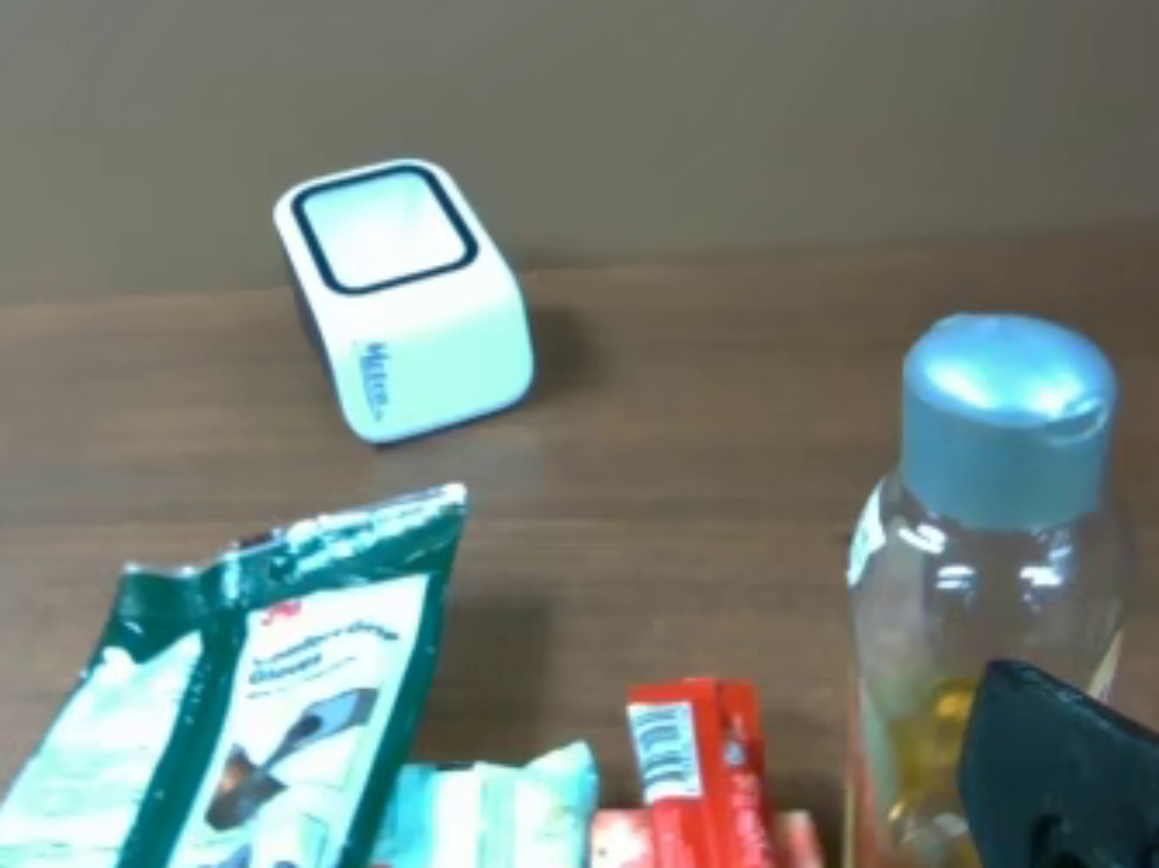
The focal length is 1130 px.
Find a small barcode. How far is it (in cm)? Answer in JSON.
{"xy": [659, 721], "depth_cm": 28.8}
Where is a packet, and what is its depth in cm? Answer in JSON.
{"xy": [192, 810], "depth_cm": 30.2}
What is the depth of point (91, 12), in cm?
61.2
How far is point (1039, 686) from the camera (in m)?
0.085
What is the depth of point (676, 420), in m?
0.473
